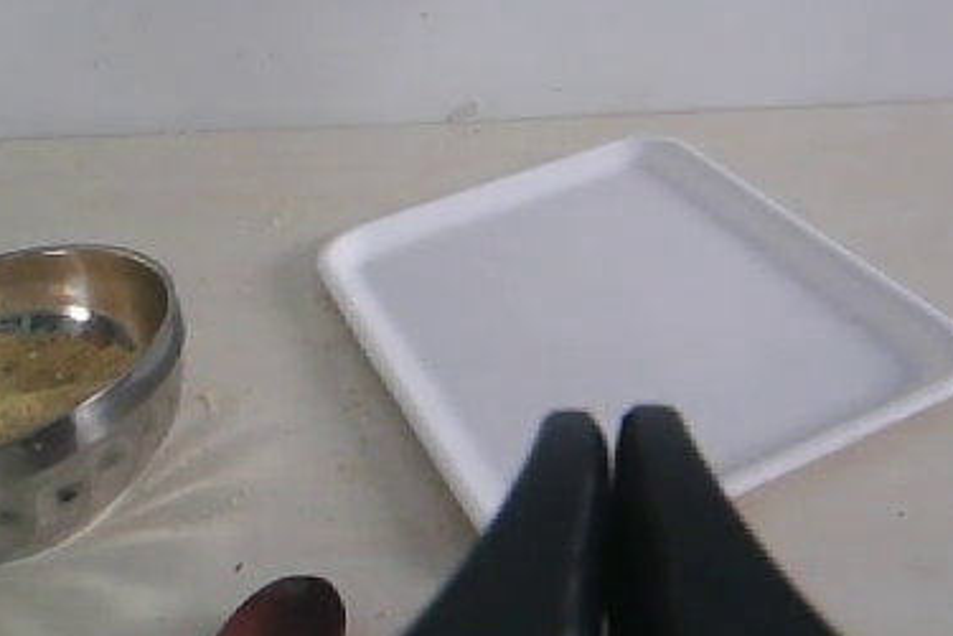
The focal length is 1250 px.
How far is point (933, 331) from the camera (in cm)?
48.1
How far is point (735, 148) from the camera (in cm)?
65.4
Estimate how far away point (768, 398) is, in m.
0.466
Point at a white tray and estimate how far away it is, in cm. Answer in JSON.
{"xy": [613, 278], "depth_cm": 55.2}
